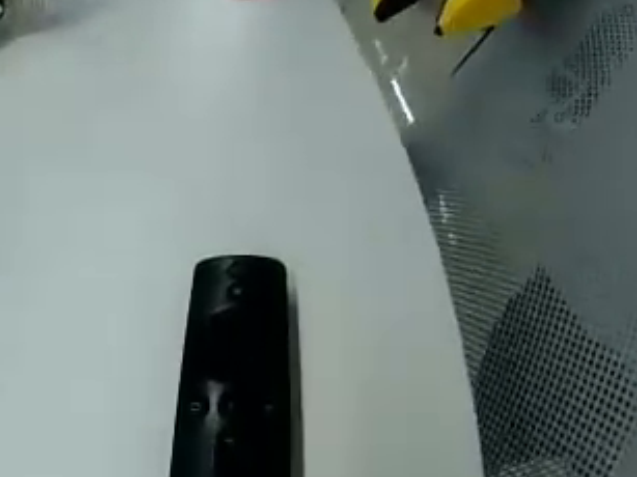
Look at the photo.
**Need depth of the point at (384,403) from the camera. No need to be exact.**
about 0.16 m

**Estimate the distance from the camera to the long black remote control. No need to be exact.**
about 0.12 m

